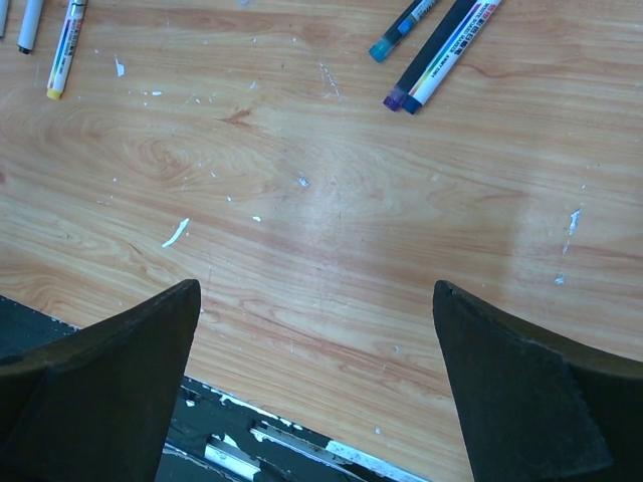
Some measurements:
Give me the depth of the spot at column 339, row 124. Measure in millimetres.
246mm
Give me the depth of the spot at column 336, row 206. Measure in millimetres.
252mm
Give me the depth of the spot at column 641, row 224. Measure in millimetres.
197mm
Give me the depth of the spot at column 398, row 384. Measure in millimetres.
249mm
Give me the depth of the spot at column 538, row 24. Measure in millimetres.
204mm
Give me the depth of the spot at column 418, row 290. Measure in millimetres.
239mm
